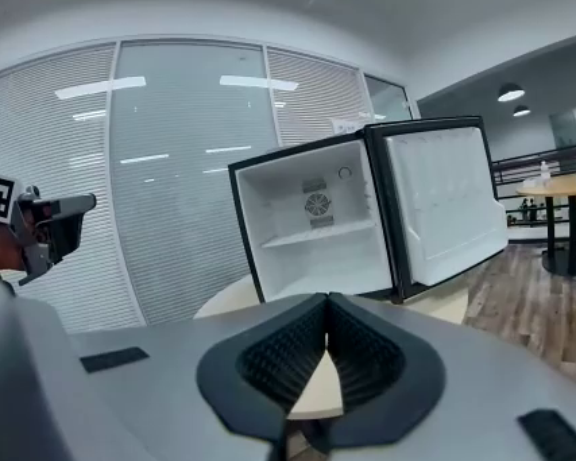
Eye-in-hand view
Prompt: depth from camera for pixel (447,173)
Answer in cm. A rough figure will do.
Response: It's 43 centimetres away.

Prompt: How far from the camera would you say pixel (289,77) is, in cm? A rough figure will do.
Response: Approximately 142 centimetres.

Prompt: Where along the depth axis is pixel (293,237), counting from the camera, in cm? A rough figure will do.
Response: Around 68 centimetres.

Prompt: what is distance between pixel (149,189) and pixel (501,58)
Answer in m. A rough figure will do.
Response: Just about 3.43 metres.

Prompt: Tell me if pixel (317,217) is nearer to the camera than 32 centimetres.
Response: Nope.

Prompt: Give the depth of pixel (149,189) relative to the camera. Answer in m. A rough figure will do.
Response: Estimated at 1.12 metres.

